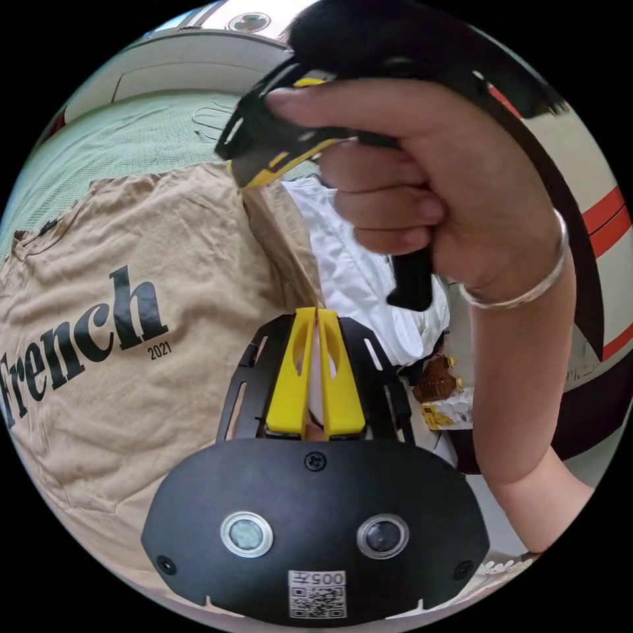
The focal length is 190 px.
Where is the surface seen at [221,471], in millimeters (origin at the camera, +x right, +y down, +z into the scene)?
(-30, 46, 41)

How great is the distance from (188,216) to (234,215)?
0.264 ft

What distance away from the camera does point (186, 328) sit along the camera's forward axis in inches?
8.21

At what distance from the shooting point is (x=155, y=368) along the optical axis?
0.19 m

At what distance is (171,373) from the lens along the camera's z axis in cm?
19.8

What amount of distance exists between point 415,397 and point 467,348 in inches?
28.09

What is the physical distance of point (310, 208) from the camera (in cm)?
32.0

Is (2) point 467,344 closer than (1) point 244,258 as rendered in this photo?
No

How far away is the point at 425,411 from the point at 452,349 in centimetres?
71.6

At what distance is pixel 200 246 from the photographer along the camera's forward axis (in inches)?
9.07

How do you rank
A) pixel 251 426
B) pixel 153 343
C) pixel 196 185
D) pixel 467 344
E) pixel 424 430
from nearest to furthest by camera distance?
pixel 251 426 < pixel 153 343 < pixel 196 185 < pixel 467 344 < pixel 424 430

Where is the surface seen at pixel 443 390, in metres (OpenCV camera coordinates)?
(1.173, 0.646, 1.475)

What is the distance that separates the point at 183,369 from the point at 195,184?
31.7 centimetres

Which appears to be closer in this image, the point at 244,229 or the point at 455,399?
the point at 244,229

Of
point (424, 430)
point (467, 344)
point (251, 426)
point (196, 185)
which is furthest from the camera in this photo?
point (424, 430)

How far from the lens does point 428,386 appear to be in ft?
5.16

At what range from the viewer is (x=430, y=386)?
1.56 m

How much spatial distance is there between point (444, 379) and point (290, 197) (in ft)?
6.03

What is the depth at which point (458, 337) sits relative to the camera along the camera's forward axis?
142.9cm

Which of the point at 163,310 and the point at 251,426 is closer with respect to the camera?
the point at 251,426

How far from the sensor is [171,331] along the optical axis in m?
0.20

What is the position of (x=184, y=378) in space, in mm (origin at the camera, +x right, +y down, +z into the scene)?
(-180, 74, 202)

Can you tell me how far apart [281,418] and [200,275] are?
0.25 metres
